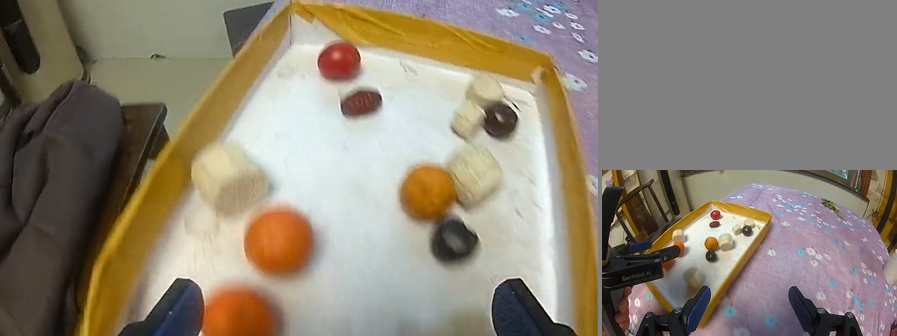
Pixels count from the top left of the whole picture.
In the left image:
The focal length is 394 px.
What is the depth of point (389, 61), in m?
0.319
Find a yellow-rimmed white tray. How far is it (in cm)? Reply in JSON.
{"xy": [571, 149], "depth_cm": 22.3}
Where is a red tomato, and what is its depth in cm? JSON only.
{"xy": [339, 61], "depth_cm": 28.4}
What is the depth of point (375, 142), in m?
0.260
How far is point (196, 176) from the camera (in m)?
0.202
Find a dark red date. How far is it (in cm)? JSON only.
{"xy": [361, 102], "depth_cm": 26.7}
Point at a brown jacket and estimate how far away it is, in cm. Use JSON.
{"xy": [25, 174], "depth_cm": 47.5}
